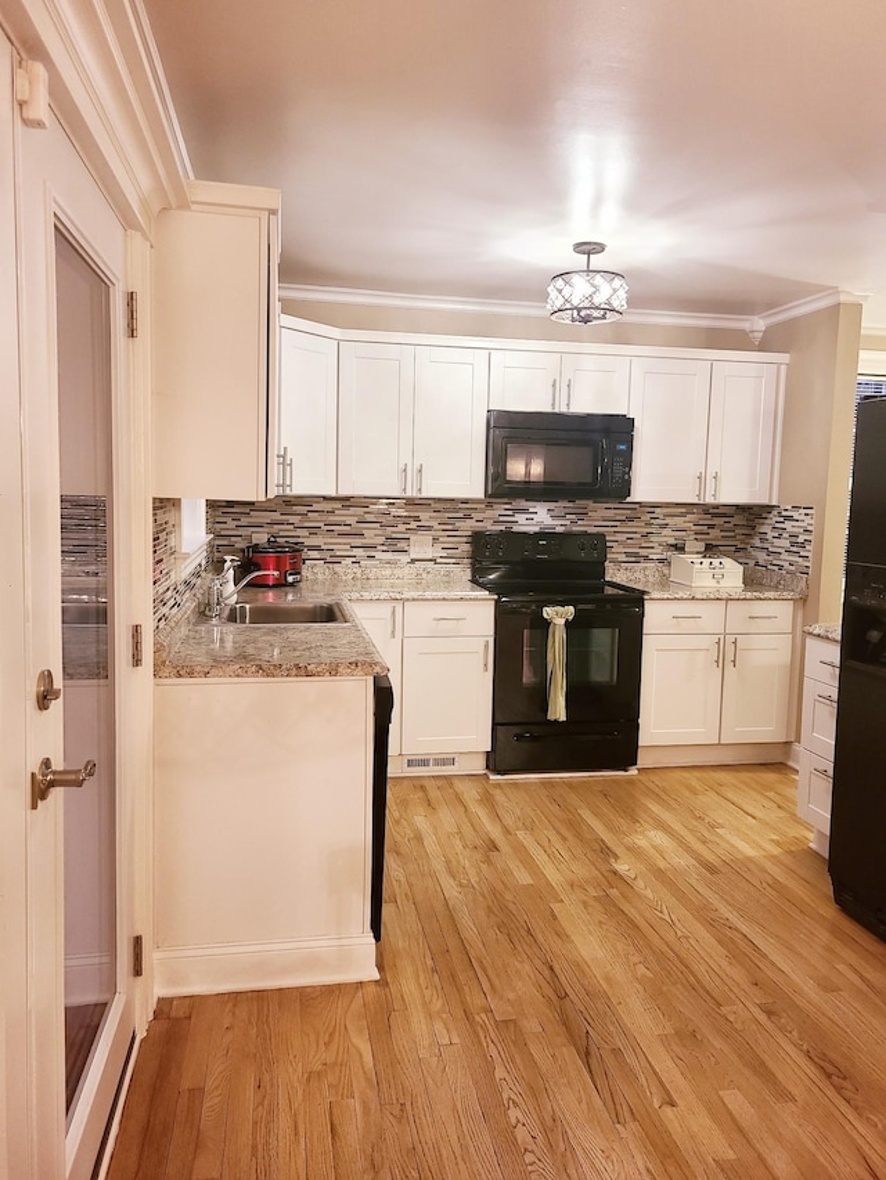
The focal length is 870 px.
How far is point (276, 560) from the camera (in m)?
4.301
